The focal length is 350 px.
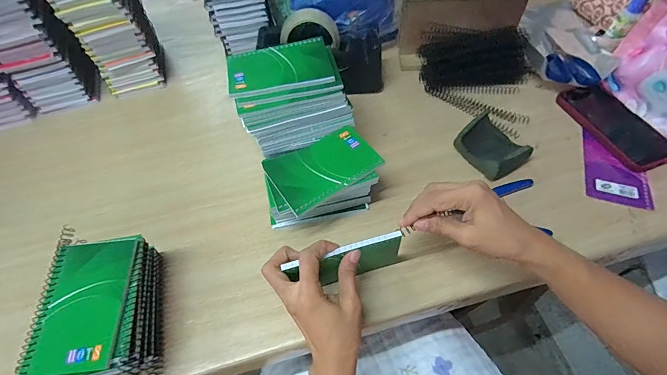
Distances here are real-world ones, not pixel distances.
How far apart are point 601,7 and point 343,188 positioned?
65.5cm

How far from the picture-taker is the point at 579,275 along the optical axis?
326 millimetres

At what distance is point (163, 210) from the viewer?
51.2 cm

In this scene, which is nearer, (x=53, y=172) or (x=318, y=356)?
(x=318, y=356)

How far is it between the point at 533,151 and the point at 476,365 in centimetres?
32.3

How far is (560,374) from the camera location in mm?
1124

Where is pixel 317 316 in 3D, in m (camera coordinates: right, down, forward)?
(-0.015, 0.123, 0.335)

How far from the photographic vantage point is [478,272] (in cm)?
42.9

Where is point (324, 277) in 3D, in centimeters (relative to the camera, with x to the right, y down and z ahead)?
(-1.0, 10.5, 41.4)

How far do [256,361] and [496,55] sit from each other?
0.60 metres

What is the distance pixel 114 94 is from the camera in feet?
2.13

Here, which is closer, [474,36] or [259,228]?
[259,228]

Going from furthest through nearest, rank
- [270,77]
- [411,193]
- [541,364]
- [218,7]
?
[541,364], [218,7], [411,193], [270,77]

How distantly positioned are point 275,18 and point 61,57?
14.03 inches

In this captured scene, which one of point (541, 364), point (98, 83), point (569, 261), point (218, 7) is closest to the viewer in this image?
point (569, 261)

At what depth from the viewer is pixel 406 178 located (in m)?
0.51

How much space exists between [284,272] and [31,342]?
0.24 m

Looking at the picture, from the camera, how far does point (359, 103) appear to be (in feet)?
1.96

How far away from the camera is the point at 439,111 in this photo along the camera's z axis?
23.13 inches

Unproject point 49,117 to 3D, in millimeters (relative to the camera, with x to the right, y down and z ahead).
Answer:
(-522, -128, 647)

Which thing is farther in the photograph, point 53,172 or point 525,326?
point 525,326

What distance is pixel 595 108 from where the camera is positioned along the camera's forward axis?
581 mm

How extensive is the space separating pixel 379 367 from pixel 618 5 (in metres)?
0.76
